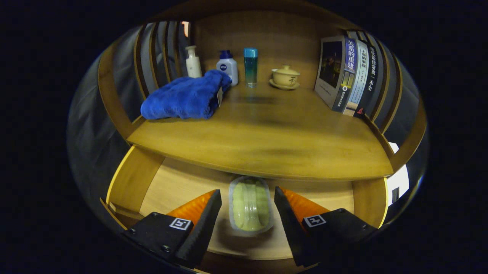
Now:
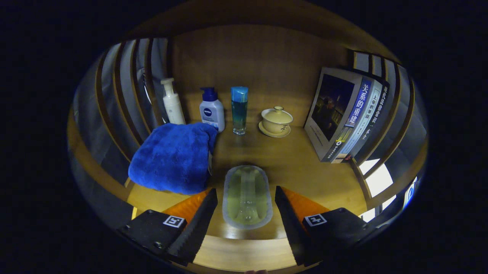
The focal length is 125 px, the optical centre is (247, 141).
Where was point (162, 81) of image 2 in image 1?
[186, 47]
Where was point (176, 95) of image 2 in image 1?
[197, 57]
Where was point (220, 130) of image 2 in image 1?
[233, 83]
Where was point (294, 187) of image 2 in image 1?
[304, 121]
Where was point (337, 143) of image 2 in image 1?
[343, 88]
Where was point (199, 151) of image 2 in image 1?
[211, 81]
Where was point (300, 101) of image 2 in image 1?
[307, 64]
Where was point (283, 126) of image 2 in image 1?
[291, 78]
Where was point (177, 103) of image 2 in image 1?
[197, 63]
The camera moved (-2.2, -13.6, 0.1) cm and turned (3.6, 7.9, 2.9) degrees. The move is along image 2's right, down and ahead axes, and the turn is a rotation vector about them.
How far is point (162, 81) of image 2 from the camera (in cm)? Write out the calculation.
In image 1: (186, 47)
Lens distortion: too large to triangulate
Depth ≈ 22.4 cm
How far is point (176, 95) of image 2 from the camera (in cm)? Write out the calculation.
In image 1: (197, 57)
Lens distortion: too large to triangulate
Depth ≈ 27.4 cm
